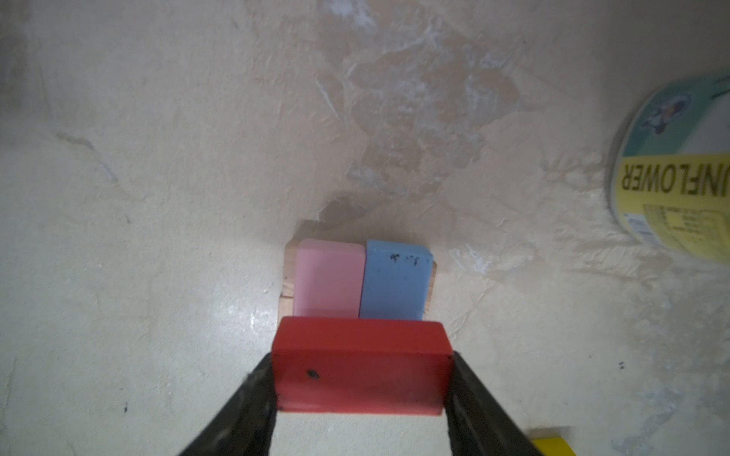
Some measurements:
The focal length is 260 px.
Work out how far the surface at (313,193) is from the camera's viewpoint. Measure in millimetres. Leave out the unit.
133
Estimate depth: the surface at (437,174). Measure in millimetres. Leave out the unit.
133
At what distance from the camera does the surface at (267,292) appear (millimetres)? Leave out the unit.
143
